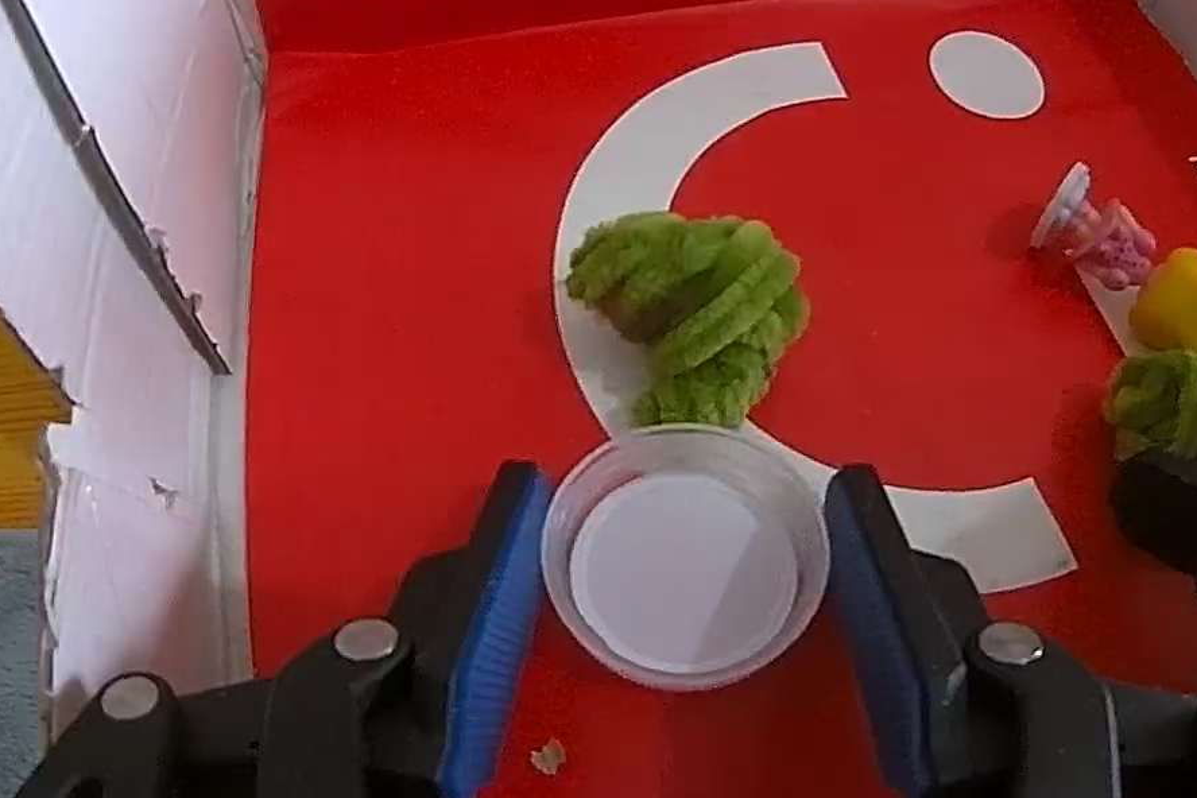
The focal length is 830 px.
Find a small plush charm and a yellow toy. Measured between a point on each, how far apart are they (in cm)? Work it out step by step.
Small plush charm: pixel (702, 294), depth ≈ 12.9 cm
Yellow toy: pixel (1182, 306), depth ≈ 14.5 cm
Difference across the image ≈ 9.7 cm
Depth difference = 14.5 - 12.9 = 1.6 cm
Total distance = sqrt(difference across the image^2 + depth difference^2) = sqrt(9.7^2 + 1.6^2) = 9.8 cm
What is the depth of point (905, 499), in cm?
13.3
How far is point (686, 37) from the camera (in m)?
0.199
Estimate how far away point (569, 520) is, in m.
0.120
